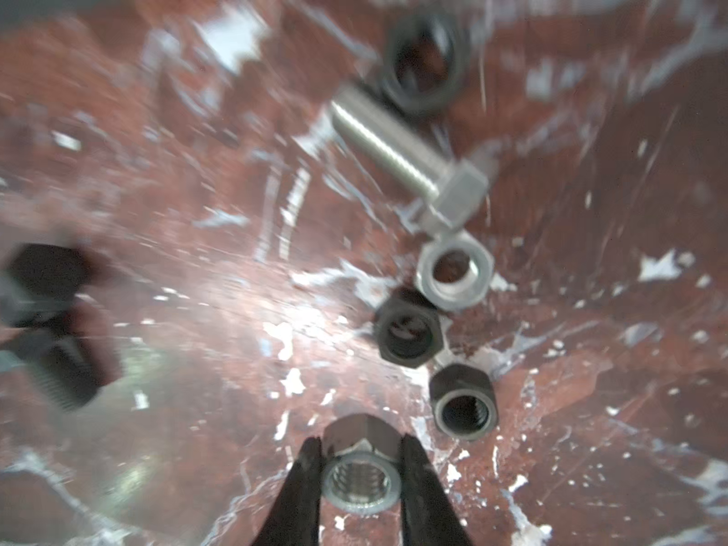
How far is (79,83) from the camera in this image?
0.358 feet

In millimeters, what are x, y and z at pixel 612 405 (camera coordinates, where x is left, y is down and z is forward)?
(-97, 48, 122)

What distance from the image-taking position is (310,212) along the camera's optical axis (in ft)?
0.372

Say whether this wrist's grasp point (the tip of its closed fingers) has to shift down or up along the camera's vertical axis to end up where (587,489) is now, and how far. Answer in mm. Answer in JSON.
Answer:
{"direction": "down", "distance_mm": 37}

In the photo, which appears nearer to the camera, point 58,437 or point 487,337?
point 487,337

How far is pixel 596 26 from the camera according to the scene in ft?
0.289

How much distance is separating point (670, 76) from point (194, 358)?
0.637 feet

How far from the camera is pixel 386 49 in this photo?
8.4 cm

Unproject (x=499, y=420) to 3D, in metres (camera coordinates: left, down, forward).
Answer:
(-0.057, 0.058, 0.131)

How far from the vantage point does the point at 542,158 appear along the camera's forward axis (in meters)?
0.100

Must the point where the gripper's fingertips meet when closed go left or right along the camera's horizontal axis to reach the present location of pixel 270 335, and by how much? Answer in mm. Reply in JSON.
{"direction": "left", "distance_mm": 37}

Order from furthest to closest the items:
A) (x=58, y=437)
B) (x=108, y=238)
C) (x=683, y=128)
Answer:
(x=58, y=437) → (x=108, y=238) → (x=683, y=128)

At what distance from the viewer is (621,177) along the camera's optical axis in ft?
0.323

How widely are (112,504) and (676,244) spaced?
30.1 cm

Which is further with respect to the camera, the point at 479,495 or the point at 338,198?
the point at 479,495

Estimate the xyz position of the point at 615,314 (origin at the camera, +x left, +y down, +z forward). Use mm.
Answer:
(-89, 14, 111)

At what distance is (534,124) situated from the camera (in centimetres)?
9.7

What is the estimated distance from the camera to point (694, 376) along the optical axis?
115mm

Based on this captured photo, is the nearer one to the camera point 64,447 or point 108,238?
point 108,238

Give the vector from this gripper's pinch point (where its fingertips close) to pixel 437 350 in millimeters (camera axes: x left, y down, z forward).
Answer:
(-29, -25, 16)

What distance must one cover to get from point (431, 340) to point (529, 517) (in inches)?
4.12

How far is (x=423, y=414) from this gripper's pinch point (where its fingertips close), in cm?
5.0

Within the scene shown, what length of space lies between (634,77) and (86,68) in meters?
0.178

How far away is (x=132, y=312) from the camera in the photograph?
13.7 cm

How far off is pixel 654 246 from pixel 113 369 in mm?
230

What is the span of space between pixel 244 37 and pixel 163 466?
0.196 meters

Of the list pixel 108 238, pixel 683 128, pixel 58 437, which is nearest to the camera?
pixel 683 128
